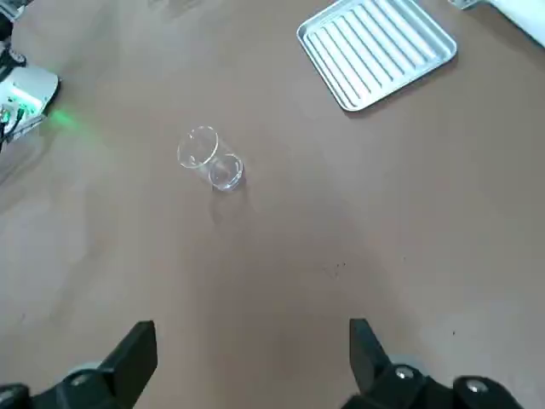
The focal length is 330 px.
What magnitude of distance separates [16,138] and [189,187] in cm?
73.0

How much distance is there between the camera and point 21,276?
74.5 cm

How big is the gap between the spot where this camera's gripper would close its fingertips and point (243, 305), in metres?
0.367

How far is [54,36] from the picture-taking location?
1154mm

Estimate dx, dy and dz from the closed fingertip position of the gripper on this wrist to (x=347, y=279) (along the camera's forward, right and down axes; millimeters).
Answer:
(305, 111, 48)

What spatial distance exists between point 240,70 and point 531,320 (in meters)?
0.647

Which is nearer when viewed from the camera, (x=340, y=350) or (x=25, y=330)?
(x=340, y=350)

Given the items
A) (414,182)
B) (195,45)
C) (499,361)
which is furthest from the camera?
(195,45)

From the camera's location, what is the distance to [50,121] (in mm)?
948

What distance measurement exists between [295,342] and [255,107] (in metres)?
0.431

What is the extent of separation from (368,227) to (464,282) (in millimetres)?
137

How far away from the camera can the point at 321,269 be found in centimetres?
47.9

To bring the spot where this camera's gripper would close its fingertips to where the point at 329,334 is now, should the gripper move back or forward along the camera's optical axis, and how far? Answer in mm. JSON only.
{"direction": "forward", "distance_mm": 287}

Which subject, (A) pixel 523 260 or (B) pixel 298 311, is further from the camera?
(B) pixel 298 311

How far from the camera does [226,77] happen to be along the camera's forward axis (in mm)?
713

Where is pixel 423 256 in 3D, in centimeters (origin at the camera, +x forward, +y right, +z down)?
(43.1, 19.7, 6.7)

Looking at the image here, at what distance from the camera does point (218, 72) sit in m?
0.731

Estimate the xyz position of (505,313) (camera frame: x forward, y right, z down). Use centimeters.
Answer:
(37.6, 26.7, 12.4)

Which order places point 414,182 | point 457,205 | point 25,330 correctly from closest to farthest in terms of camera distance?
point 457,205 → point 414,182 → point 25,330

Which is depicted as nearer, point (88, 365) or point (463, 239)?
point (463, 239)

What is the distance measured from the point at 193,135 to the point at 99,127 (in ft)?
1.147

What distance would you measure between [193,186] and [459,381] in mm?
588

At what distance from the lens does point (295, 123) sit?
0.593 metres

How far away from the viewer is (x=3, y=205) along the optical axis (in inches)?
34.79

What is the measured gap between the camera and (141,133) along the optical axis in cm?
76.0

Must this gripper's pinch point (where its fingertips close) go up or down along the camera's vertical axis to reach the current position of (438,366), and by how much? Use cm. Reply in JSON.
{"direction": "down", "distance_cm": 13.4}

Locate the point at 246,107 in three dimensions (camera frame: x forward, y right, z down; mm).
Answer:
(656, -54, -195)
